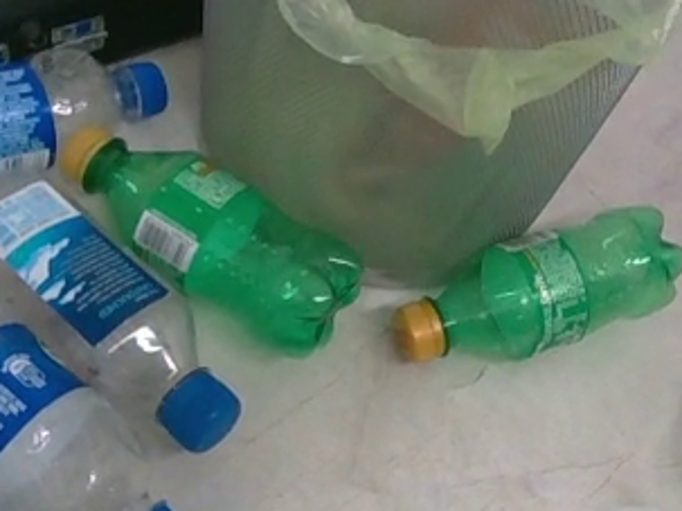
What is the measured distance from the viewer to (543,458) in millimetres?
439

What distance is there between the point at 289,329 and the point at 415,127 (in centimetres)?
11.3

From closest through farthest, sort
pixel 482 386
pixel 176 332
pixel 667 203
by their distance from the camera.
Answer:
pixel 176 332
pixel 482 386
pixel 667 203

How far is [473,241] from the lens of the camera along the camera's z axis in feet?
1.524

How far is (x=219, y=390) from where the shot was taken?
38.5cm

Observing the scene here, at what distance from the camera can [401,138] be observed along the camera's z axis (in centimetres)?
38.2

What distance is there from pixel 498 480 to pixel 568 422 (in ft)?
0.181

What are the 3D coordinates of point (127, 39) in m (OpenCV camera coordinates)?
(-0.124, -0.127, 0.527)

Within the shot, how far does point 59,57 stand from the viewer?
0.471 m

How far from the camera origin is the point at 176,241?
41.9 cm

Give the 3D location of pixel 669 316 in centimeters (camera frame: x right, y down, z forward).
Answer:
(19.7, 3.7, 51.4)

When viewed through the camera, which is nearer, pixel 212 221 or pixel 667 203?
pixel 212 221

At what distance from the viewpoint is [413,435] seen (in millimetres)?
434

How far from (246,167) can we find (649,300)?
0.738ft

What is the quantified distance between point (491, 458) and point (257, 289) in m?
0.142

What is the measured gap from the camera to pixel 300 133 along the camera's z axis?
16.01 inches

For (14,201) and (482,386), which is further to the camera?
(482,386)

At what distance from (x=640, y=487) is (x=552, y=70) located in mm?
228

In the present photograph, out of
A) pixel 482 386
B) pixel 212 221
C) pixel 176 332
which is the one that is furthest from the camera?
pixel 482 386

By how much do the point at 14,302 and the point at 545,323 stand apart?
0.804ft

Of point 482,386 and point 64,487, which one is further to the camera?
point 482,386

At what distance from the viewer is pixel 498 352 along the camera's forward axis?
451 mm

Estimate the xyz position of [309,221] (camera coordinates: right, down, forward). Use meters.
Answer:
(-0.015, -0.017, 0.445)
